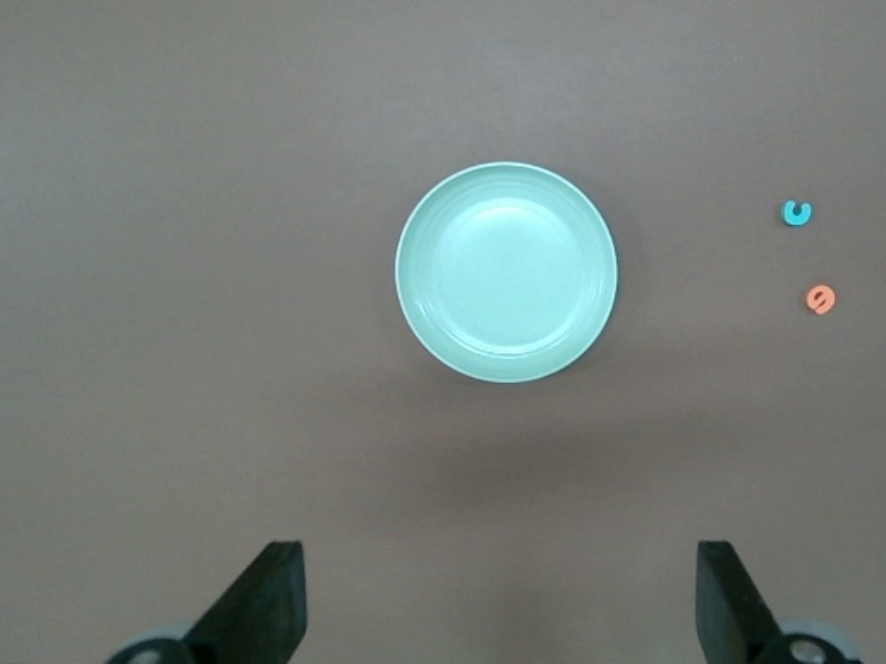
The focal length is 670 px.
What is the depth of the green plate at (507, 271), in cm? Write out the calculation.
Actual size ≈ 19.9 cm
Edge pixels: (427, 193), (585, 351)
Size in the image = √((585 - 427)² + (351 - 193)²) = 223 px
Distance from the camera = focal length · actual size / size in the image = 670 · 19.9 / 223 = 59.8 cm
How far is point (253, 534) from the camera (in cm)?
65.6
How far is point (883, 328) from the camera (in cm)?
62.6
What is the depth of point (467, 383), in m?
0.633
